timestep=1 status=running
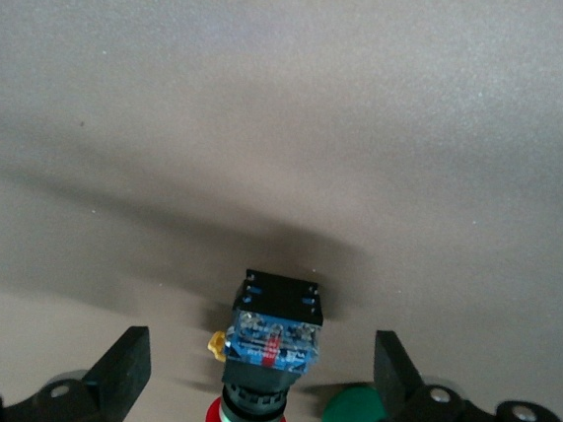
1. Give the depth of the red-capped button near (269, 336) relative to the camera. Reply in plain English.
The estimated depth of the red-capped button near (269, 336) from the camera is 14.6cm.
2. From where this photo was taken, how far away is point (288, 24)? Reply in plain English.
The distance between the camera and point (288, 24) comes out to 12.7cm.
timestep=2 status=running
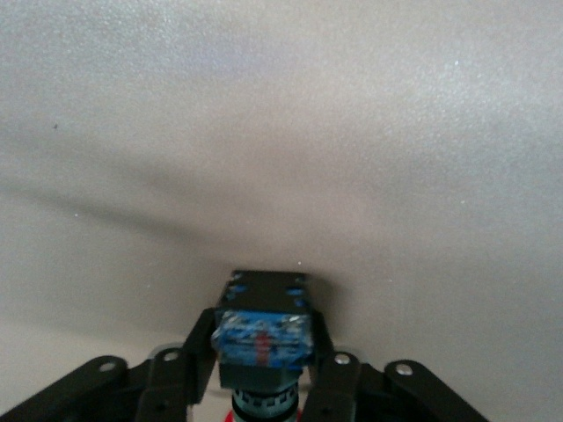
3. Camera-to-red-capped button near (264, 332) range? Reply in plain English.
From the lens, the red-capped button near (264, 332) is about 12.3cm away.
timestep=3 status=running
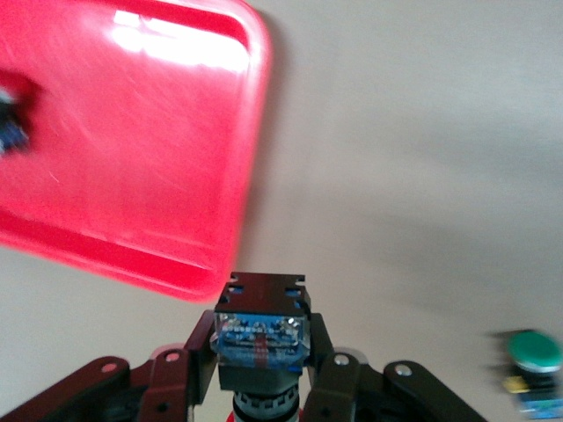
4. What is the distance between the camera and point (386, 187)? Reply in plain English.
In camera coordinates, point (386, 187) has a depth of 29.3cm.
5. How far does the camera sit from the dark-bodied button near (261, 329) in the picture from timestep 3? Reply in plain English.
The dark-bodied button near (261, 329) in the picture from timestep 3 is at a depth of 12.3cm.
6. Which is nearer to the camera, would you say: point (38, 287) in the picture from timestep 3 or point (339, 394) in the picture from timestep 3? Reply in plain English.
Of point (38, 287) in the picture from timestep 3 and point (339, 394) in the picture from timestep 3, the camera is closer to point (339, 394) in the picture from timestep 3.
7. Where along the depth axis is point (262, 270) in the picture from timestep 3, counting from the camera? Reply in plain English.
The image puts point (262, 270) in the picture from timestep 3 at a depth of 34.3cm.
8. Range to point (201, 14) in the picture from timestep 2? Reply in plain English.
Point (201, 14) in the picture from timestep 2 lies at roughly 11.2cm from the camera.
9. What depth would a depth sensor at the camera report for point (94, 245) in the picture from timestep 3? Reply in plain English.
The camera is separated from point (94, 245) in the picture from timestep 3 by 35.4cm.
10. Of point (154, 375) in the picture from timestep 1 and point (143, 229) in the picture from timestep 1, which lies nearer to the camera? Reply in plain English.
Of point (154, 375) in the picture from timestep 1 and point (143, 229) in the picture from timestep 1, the shallower in depth is point (143, 229) in the picture from timestep 1.
